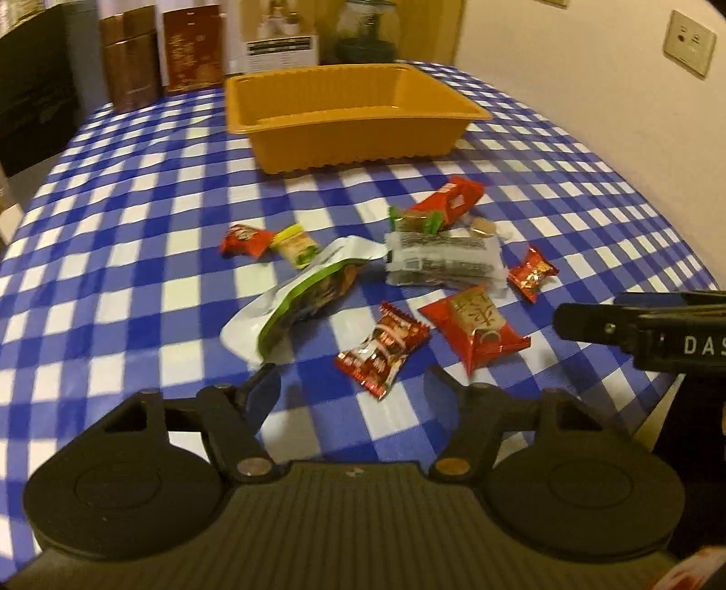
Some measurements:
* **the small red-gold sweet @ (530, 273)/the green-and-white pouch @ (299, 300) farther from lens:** the small red-gold sweet
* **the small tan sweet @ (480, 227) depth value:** 27 cm
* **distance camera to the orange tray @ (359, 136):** 31 cm
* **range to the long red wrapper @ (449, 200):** 27 cm
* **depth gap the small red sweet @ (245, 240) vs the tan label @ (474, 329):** 5 cm
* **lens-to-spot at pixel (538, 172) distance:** 38 cm
